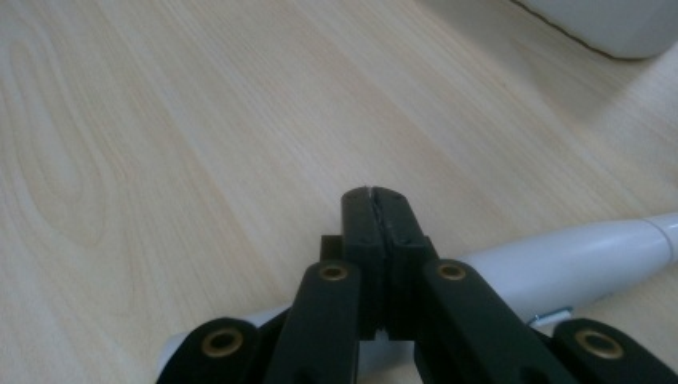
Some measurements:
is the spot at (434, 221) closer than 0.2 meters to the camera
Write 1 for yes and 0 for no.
1

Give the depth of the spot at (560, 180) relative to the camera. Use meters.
About 0.133 meters from the camera.

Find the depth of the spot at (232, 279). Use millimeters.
Close to 121 millimeters.

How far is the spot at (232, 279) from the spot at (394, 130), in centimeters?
8.5 centimeters or so.

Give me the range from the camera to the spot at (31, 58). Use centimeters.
The camera is 16.7 centimeters from the spot at (31, 58).

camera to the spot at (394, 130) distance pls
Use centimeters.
Maybe 14.4 centimeters.

